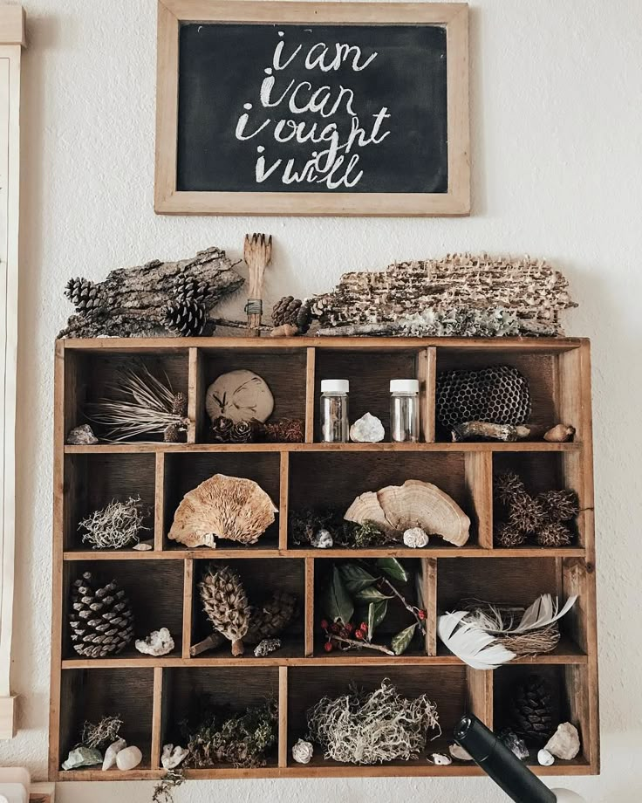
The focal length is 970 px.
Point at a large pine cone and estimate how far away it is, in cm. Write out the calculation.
Pixel: (226, 605)
Edge pixels: (213, 565), (242, 655)
Span in the image = sqrt((242 - 213)^2 + (655 - 565)^2) = 95 px
True span: about 10.1 cm
Distance from the camera = focal length * true span / span in the image = 970 * 10.1 / 95 = 103.1 cm
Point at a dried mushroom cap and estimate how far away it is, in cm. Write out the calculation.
Pixel: (413, 511)
Edge pixels: (352, 502), (469, 520)
Span in the image = sqrt((469 - 352)^2 + (520 - 502)^2) = 118 px
True span: about 12.9 cm
Distance from the camera = focal length * true span / span in the image = 970 * 12.9 / 118 = 106.0 cm
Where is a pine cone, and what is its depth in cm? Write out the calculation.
Pixel: (99, 618)
Edge pixels: (90, 572), (106, 655)
Span in the image = sqrt((106 - 90)^2 + (655 - 572)^2) = 85 px
True span: about 9.1 cm
Distance from the camera = focal length * true span / span in the image = 970 * 9.1 / 85 = 103.8 cm
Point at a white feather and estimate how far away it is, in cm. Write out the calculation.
Pixel: (471, 642)
Edge pixels: (438, 619), (505, 662)
Span in the image = sqrt((505 - 438)^2 + (662 - 619)^2) = 80 px
True span: about 8.5 cm
Distance from the camera = focal length * true span / span in the image = 970 * 8.5 / 80 = 103.1 cm
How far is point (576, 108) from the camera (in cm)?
113.2
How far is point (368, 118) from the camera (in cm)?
111.9
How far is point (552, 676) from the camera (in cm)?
110.5
